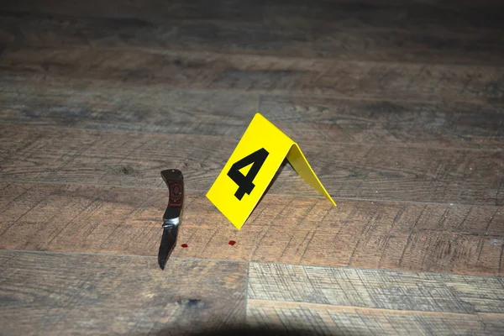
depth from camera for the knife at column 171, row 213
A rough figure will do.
1105 millimeters
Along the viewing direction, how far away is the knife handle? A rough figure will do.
1166 millimeters
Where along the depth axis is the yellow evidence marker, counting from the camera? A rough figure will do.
1096 millimeters
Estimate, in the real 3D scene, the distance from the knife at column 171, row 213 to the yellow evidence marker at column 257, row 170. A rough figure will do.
119 millimeters
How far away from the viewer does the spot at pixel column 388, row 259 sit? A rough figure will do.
1070 millimeters
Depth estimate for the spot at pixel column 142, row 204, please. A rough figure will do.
1147 millimeters
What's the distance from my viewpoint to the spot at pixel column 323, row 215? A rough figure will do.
1140 millimeters
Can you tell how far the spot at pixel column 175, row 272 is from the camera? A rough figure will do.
1038 millimeters
